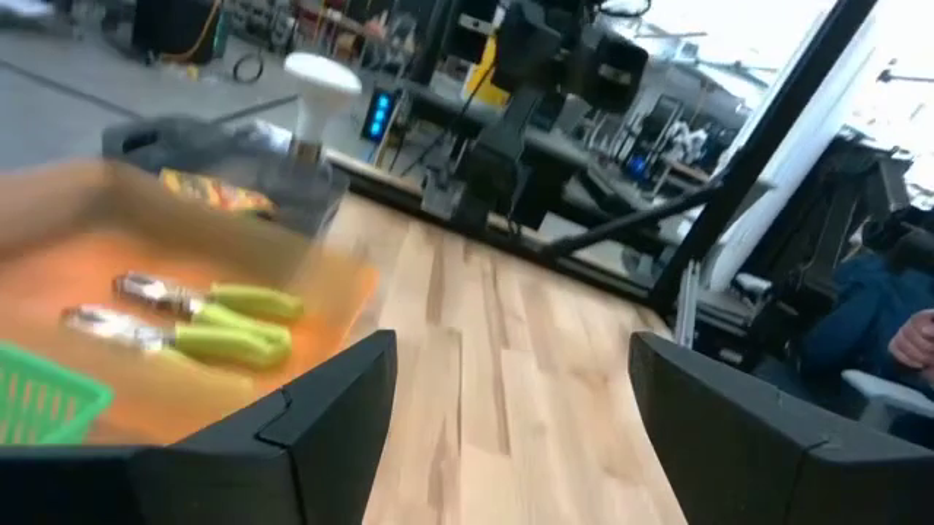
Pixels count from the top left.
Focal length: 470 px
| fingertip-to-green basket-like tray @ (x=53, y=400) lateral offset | 8.1in to the left |
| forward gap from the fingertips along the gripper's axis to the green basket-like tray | 3.5in |
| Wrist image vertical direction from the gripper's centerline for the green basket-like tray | Down |
